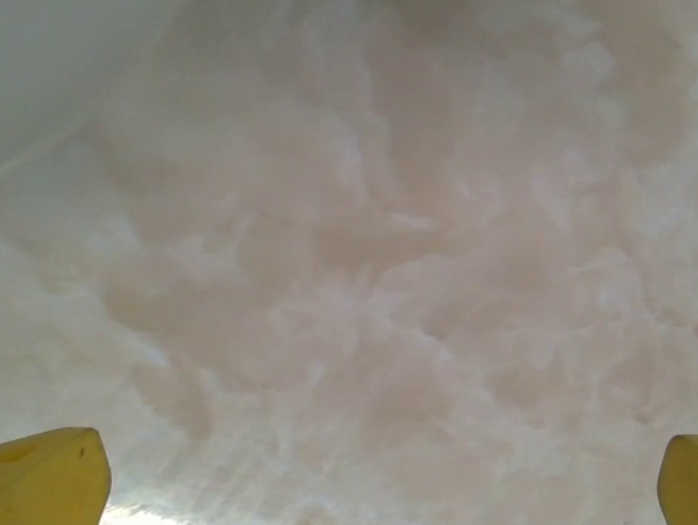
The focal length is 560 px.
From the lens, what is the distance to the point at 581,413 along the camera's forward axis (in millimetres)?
214

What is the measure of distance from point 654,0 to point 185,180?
174 mm

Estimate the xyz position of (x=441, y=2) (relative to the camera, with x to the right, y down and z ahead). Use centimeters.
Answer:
(2.8, -7.9, 16.6)

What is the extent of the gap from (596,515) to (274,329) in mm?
164

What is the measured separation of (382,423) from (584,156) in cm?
11.7

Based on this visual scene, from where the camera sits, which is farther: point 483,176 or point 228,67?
point 483,176

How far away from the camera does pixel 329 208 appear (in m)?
0.167

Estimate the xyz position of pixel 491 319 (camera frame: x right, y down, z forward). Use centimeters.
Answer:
(5.0, 2.0, 19.3)

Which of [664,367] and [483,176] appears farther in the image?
[664,367]

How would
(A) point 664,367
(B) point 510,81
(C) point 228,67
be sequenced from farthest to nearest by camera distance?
(A) point 664,367, (B) point 510,81, (C) point 228,67

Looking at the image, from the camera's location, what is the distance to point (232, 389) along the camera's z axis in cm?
16.8

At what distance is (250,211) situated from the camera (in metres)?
0.160

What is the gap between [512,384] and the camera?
0.658 feet

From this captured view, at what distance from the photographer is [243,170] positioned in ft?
0.516

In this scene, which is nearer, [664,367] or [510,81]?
[510,81]

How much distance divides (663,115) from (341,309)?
0.142m

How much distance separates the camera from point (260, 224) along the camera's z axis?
16.1 cm

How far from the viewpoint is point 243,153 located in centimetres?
15.6

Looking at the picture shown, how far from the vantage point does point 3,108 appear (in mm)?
137

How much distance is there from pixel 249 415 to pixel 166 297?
0.044 metres

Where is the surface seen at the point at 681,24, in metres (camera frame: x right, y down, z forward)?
(0.123, -0.088, 0.197)

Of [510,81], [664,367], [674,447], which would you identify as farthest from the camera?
[664,367]

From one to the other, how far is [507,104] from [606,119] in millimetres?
42
